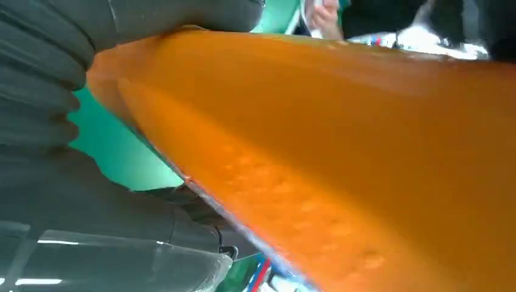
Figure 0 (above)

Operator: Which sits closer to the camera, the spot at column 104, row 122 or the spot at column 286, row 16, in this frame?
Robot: The spot at column 104, row 122.
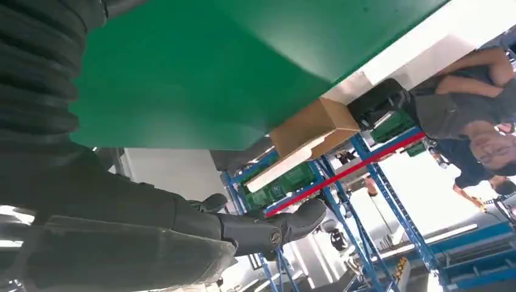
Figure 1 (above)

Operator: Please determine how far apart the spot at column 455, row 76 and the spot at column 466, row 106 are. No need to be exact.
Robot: 175mm.
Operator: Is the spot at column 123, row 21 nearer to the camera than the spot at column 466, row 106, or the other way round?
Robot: The spot at column 123, row 21.
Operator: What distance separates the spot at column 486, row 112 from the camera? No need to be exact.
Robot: 1358mm.
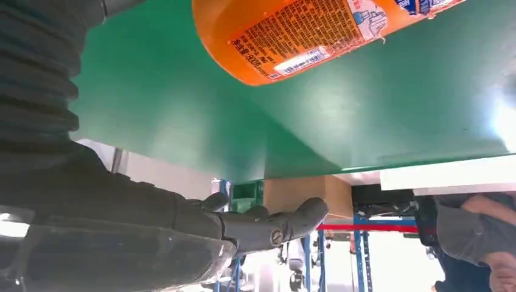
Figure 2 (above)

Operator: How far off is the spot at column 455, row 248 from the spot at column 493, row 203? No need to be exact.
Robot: 282mm.
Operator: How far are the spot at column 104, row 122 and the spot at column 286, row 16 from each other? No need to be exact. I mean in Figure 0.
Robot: 395mm.
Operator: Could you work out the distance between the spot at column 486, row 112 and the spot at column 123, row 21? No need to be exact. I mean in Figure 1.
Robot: 1712mm.
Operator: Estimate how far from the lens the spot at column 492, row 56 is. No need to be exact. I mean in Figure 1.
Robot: 1322mm.
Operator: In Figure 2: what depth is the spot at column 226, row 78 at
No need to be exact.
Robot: 291mm.
